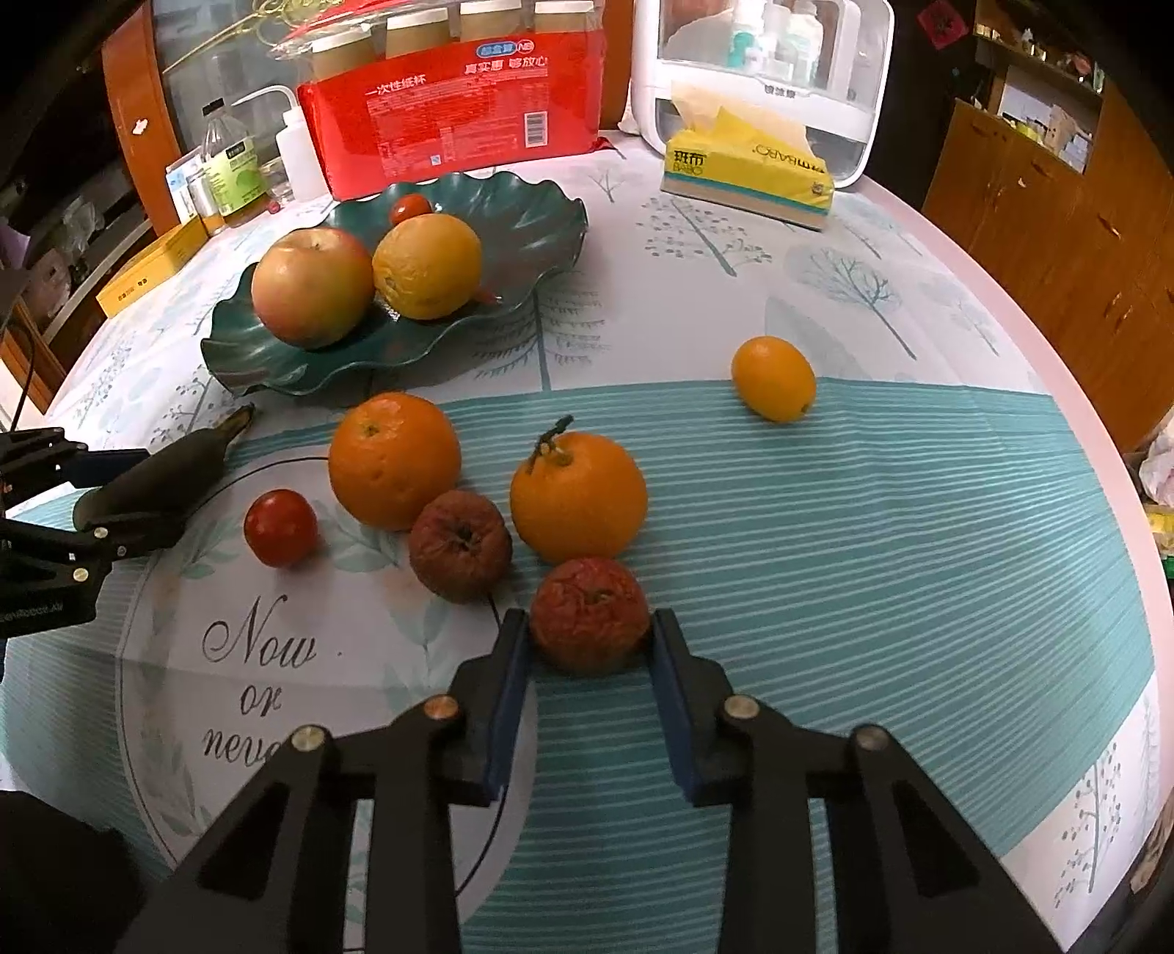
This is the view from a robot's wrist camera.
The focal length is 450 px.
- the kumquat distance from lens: 15.1 centimeters
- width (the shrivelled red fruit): 3.0 centimeters
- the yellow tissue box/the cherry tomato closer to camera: the cherry tomato
